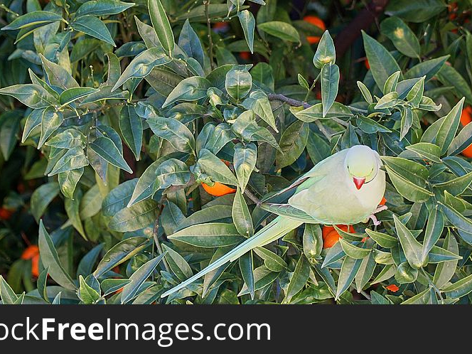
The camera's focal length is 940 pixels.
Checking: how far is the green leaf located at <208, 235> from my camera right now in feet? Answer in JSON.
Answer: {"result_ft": 4.1}
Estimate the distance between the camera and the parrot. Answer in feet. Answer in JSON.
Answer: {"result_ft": 3.7}
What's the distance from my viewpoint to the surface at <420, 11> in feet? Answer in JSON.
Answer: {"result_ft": 5.5}
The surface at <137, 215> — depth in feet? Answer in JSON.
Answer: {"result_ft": 4.5}
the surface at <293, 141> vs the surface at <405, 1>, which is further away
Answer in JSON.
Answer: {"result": "surface at <405, 1>"}
